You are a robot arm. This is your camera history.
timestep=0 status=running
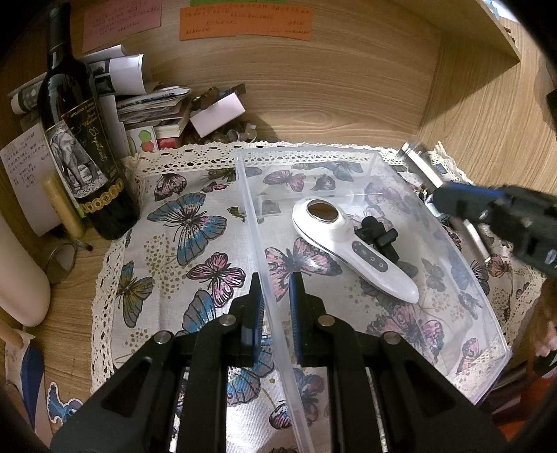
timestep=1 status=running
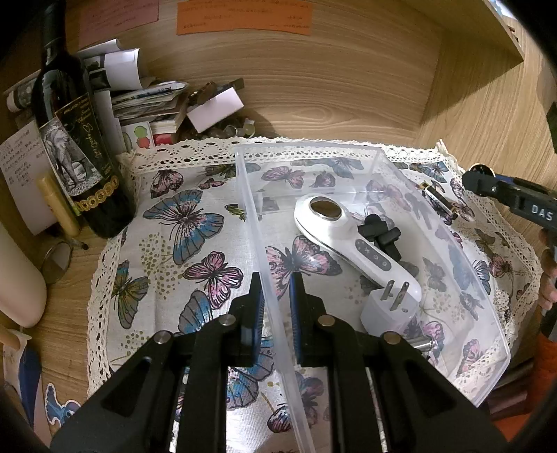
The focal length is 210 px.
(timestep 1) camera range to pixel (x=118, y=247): 18.5 cm.
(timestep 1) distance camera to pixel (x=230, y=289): 16.6 cm.
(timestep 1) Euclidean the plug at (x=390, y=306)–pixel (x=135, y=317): 20.8 cm.
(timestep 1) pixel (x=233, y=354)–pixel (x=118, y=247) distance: 20.1 cm.
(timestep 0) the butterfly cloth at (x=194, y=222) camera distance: 22.0 cm.
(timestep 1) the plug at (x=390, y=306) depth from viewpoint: 14.1 cm.
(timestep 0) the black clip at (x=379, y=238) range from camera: 20.7 cm.
